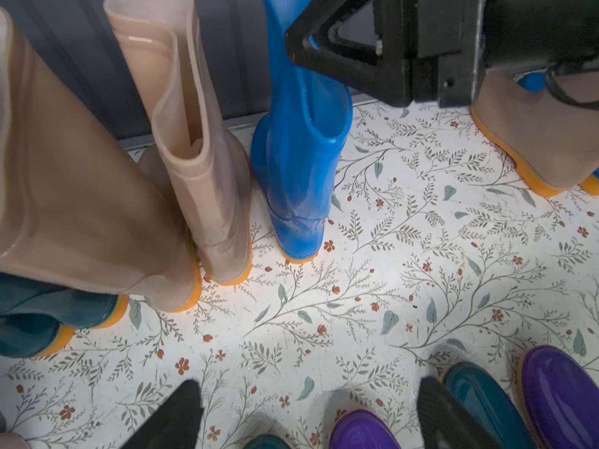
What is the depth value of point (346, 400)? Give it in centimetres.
I'd estimate 33.7 centimetres.

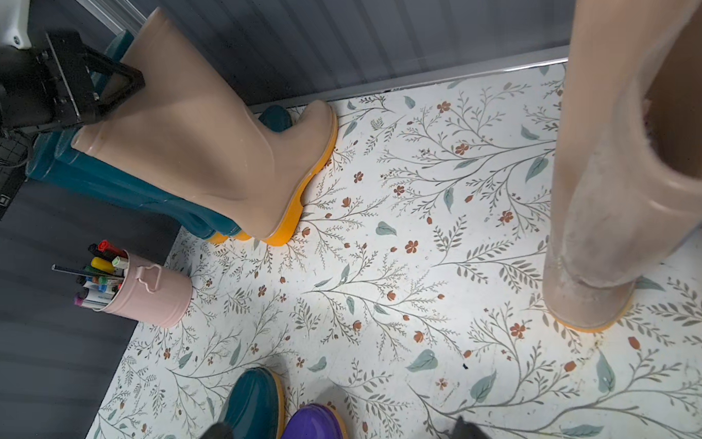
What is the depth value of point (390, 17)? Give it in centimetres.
I'd estimate 50.3 centimetres.

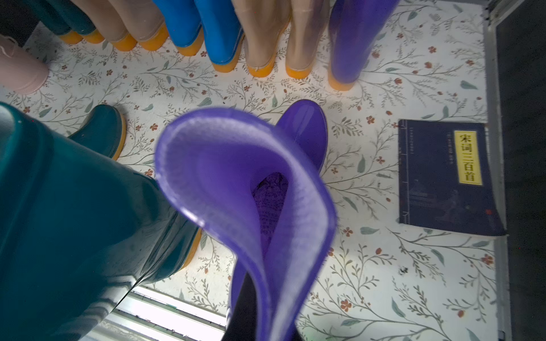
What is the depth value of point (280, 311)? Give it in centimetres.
I'd estimate 6.1 centimetres.

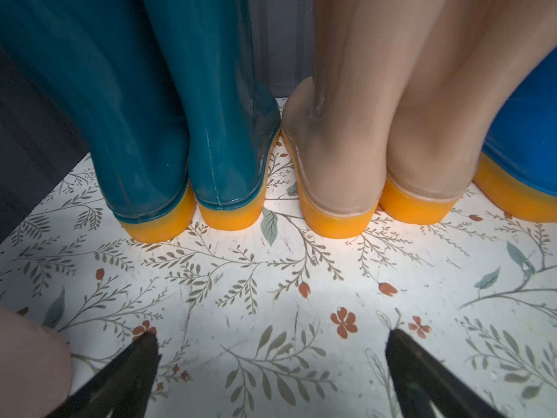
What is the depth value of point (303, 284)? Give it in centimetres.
I'd estimate 16.5 centimetres.

